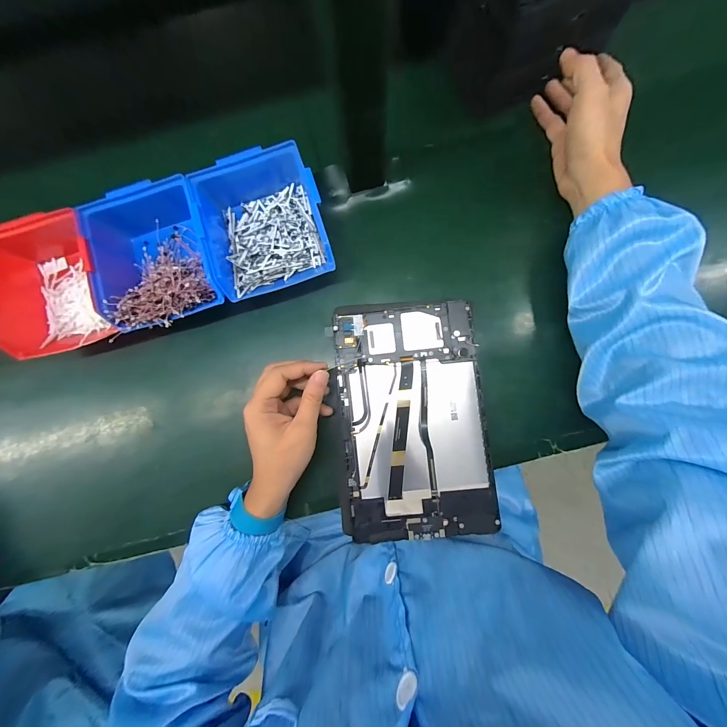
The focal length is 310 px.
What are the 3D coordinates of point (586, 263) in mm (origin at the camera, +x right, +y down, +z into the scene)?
(219, -98, 308)

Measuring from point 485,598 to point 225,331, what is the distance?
1.249 ft

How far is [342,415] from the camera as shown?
0.335m

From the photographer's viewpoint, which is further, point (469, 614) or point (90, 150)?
point (90, 150)

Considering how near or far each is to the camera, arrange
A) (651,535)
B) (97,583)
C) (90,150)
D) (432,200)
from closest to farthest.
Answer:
1. (651,535)
2. (432,200)
3. (97,583)
4. (90,150)

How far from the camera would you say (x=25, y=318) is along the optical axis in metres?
0.351

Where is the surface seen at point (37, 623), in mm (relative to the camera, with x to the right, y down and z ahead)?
(-488, 389, 467)

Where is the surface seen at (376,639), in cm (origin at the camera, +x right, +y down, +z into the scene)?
(1.0, 23.2, 26.2)

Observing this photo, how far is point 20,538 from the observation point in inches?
14.90

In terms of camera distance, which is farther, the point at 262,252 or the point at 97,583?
the point at 97,583

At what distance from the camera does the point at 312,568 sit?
0.400 meters

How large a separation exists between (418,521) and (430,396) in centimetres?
12.8

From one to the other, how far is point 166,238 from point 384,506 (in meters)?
0.398

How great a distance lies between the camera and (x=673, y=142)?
440 millimetres

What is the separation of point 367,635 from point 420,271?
0.364m

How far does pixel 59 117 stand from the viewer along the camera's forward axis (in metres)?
0.838

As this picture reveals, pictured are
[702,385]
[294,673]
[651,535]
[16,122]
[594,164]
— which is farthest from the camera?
[16,122]

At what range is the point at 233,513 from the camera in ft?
1.010

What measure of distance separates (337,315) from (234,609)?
29.6cm

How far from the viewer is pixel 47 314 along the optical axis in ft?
1.226

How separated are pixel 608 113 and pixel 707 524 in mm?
347

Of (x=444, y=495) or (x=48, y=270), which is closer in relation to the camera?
(x=444, y=495)

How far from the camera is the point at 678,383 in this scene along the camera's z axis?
0.810 ft
